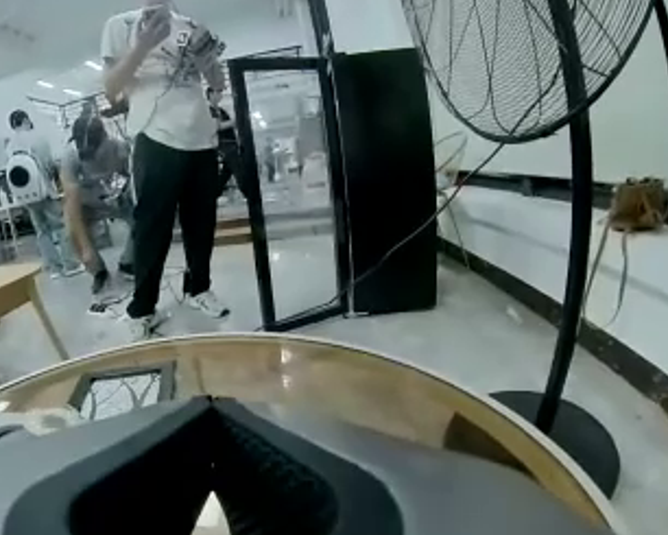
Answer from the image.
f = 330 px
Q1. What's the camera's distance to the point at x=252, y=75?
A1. 1.02 m

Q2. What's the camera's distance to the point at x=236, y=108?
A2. 1.01 m

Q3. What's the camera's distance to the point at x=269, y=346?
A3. 0.40 m

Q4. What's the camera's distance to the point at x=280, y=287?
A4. 1.30 m

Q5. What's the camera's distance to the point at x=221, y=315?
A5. 1.55 m

